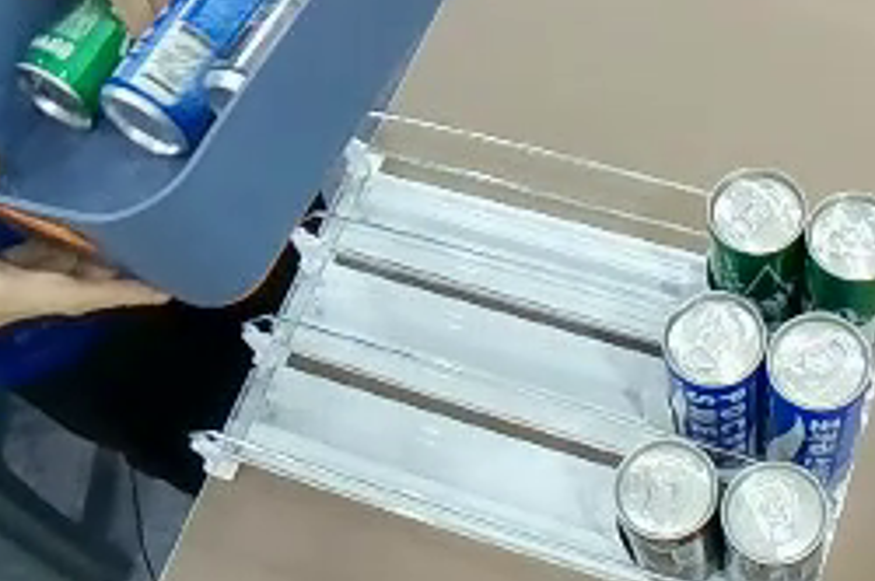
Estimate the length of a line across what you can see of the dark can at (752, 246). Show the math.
Actual size: about 4.7 cm
Endpoints: (712, 246), (803, 246)
Size in the image = 803 - 712 = 91 px
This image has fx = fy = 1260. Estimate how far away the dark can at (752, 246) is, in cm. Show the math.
Depth = focal length * actual size / size in the image = 1260 * 4.7 / 91 = 65.1 cm
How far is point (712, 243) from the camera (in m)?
0.65
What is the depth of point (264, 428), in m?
0.78
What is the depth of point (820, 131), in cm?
82.4
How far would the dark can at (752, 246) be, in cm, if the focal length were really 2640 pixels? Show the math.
Depth = focal length * actual size / size in the image = 2640 * 4.7 / 91 = 136.4 cm
